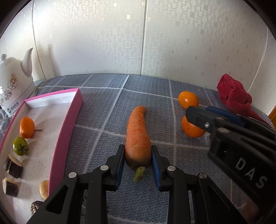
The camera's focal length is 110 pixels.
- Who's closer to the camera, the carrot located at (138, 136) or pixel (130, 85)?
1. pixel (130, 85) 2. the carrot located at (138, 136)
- 2
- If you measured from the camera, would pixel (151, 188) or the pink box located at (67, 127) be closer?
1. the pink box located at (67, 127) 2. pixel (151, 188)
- 2
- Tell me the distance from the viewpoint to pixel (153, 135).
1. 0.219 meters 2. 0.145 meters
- 2
